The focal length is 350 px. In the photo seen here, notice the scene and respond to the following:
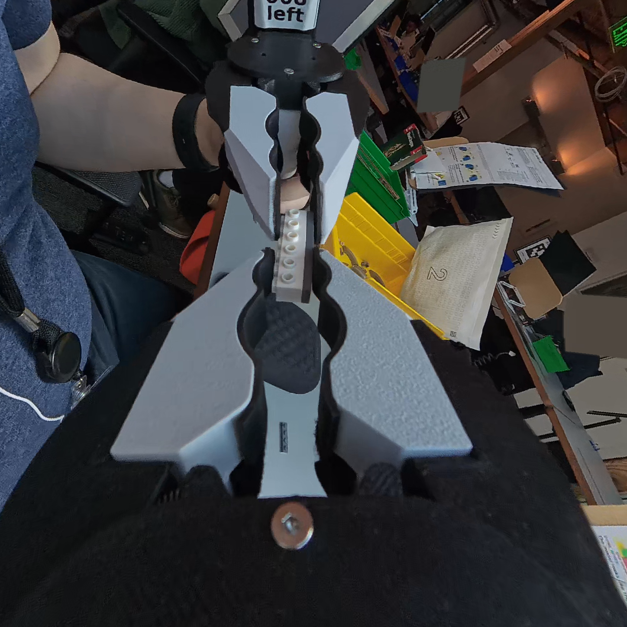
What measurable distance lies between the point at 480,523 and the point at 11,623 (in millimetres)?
62

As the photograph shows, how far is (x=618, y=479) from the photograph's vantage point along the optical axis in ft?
7.682

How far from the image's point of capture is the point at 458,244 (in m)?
0.714

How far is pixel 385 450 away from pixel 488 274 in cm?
67.8

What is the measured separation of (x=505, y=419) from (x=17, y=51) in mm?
382

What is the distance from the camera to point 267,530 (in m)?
0.053

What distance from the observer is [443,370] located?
0.083m

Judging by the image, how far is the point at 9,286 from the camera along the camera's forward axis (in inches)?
6.55

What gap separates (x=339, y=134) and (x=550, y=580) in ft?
0.580

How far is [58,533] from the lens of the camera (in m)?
0.054

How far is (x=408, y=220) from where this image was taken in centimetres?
129.2

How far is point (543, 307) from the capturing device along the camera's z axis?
2131 millimetres

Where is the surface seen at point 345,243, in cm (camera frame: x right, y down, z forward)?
(7.0, -15.8, 74.9)

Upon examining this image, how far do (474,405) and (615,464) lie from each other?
10.126 feet

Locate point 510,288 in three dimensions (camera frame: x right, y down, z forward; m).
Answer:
(1.286, -0.181, 2.327)

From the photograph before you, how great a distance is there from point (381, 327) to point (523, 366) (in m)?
2.196

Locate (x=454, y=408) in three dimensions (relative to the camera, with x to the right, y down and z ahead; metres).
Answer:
(0.029, 0.019, 0.075)

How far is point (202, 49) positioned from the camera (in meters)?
0.839
